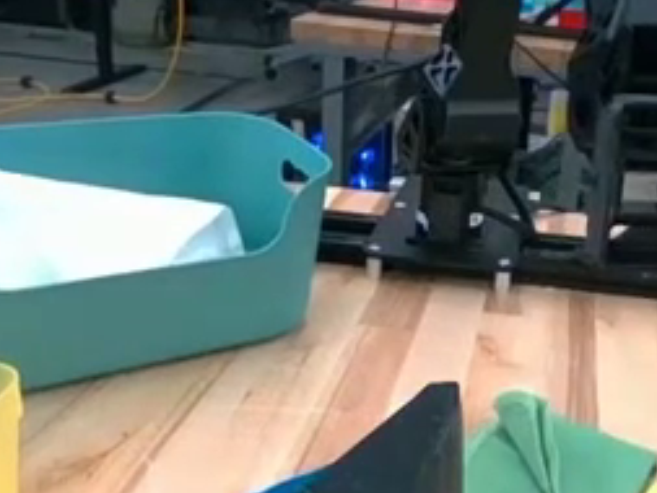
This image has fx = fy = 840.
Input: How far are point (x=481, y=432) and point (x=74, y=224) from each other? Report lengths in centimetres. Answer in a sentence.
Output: The estimated distance from point (x=74, y=224) to point (x=481, y=432) is 31.4 centimetres.
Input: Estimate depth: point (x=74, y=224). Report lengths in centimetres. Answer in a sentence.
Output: In camera coordinates, point (x=74, y=224) has a depth of 62.5 centimetres.
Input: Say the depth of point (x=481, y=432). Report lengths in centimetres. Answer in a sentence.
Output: Relative to the camera, point (x=481, y=432) sits at a depth of 52.4 centimetres.
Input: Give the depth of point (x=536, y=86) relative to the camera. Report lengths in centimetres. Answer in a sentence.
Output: From the lens, point (x=536, y=86) is about 184.0 centimetres away.
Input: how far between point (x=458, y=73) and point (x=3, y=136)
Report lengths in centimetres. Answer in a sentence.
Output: distance from point (x=458, y=73) to point (x=3, y=136) is roughly 34.4 centimetres
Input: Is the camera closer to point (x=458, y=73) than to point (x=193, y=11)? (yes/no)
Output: yes
